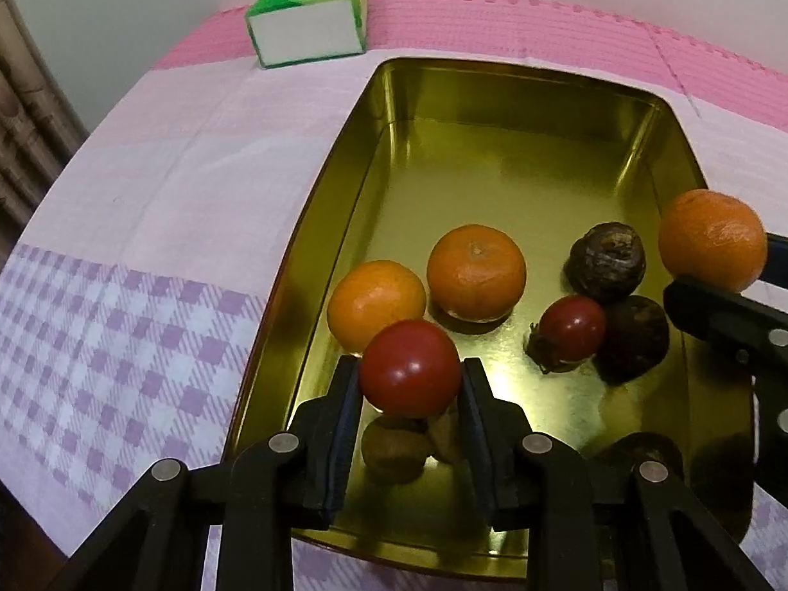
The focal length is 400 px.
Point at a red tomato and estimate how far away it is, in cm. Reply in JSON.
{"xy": [410, 370], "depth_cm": 10.2}
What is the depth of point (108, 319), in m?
0.182
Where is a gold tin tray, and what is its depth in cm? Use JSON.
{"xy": [442, 144], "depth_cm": 23.2}
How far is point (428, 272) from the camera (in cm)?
16.1
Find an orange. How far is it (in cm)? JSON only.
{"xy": [710, 234], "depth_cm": 9.4}
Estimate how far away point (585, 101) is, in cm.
20.6
